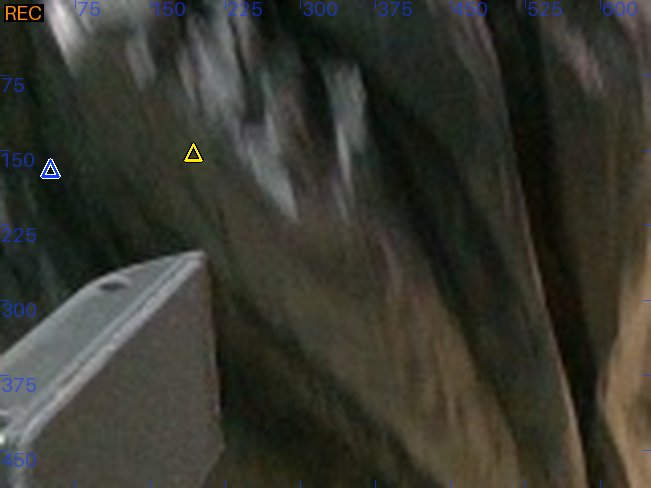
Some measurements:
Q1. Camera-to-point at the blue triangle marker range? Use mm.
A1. 162 millimeters

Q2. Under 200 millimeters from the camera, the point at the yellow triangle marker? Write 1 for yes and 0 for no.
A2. 1

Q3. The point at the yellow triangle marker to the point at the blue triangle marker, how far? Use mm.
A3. 26 millimeters

